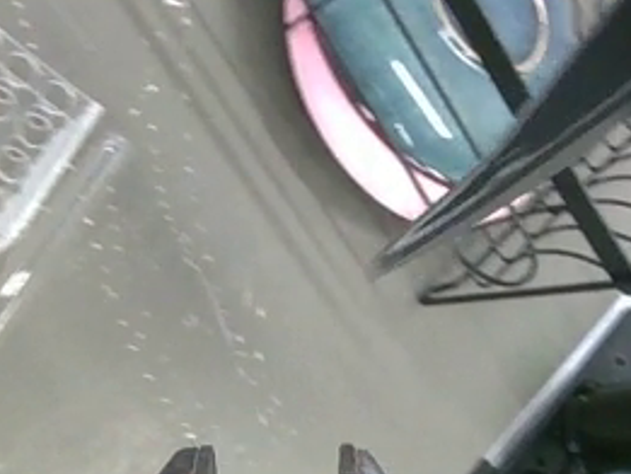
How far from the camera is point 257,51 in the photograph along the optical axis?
52.4cm

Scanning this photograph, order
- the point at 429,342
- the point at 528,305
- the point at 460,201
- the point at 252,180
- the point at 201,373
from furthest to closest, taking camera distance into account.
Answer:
the point at 528,305, the point at 429,342, the point at 252,180, the point at 201,373, the point at 460,201

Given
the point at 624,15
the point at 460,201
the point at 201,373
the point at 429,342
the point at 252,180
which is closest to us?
the point at 624,15

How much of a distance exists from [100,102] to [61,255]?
7.9cm

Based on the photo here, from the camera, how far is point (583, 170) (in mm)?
648

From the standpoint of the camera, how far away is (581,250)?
2.097 feet

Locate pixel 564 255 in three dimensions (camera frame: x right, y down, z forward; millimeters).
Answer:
(162, 13, 626)

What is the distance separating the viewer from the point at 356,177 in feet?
1.660

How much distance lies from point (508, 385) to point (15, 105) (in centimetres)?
33.2

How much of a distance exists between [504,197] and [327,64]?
0.903ft

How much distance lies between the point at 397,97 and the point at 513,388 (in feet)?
0.675

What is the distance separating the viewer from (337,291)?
1.717 ft

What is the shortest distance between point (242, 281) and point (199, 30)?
0.436 ft

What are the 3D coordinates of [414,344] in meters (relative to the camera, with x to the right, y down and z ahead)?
(0.057, 0.063, 0.547)

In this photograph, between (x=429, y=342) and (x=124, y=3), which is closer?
(x=124, y=3)

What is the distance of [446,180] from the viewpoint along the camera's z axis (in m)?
0.508

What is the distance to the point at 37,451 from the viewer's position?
412 mm

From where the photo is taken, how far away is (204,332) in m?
0.472

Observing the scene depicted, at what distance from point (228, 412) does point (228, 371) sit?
0.021 m

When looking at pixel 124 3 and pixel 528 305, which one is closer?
pixel 124 3

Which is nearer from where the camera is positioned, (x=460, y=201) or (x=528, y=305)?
(x=460, y=201)

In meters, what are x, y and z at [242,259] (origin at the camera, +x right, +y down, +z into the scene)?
(-0.038, 0.012, 0.493)

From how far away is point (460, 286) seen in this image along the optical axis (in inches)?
22.39
